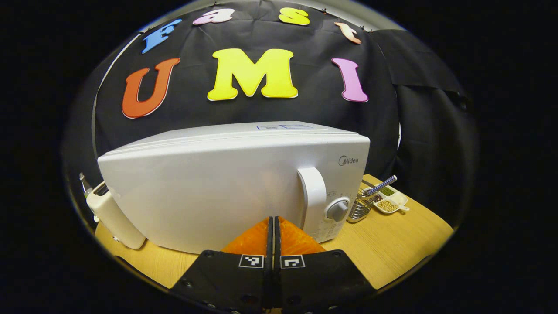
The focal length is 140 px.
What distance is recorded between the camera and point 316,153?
0.130 metres

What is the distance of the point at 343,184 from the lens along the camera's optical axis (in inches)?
6.04

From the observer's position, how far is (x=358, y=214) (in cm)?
26.6

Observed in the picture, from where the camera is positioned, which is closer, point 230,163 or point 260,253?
point 260,253

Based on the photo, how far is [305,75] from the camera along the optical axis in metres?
0.479

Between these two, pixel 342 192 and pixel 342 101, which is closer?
pixel 342 192

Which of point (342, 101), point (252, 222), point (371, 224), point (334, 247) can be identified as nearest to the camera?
point (252, 222)

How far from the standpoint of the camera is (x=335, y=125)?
548 millimetres

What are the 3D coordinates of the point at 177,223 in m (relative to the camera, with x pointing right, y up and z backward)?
(-0.123, -0.090, -0.122)

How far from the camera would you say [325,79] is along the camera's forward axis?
490 mm

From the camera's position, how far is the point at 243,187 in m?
0.125

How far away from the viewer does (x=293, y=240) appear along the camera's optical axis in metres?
0.091

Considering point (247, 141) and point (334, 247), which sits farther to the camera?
point (334, 247)

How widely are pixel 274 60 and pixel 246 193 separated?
22.84 inches

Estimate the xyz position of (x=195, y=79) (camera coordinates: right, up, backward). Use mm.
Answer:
(-300, 336, -367)

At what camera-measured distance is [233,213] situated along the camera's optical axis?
13.2 cm

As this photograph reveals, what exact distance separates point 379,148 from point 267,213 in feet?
2.374

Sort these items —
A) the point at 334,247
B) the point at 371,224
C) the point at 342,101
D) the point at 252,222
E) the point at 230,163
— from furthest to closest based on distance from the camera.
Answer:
the point at 342,101 > the point at 371,224 > the point at 334,247 > the point at 252,222 > the point at 230,163

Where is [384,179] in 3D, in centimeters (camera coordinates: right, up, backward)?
(63.2, -13.4, -64.0)

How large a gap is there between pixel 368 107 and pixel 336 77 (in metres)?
0.235

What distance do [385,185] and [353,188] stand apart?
0.160 metres

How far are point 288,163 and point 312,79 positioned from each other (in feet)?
1.797

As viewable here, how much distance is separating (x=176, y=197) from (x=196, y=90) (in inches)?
18.34
